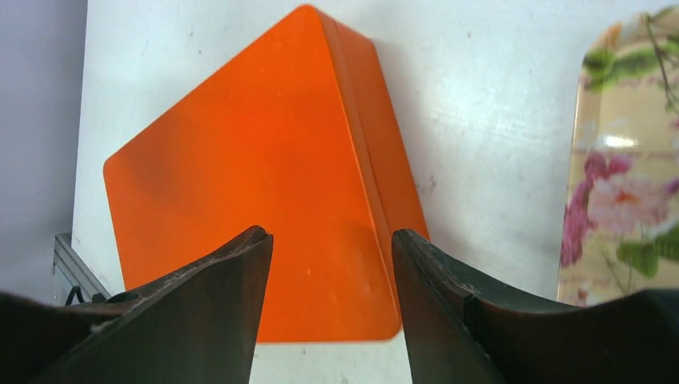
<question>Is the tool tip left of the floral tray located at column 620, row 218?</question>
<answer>yes</answer>
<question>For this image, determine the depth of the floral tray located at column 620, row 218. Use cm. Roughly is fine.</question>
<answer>I'd say 17 cm.</answer>
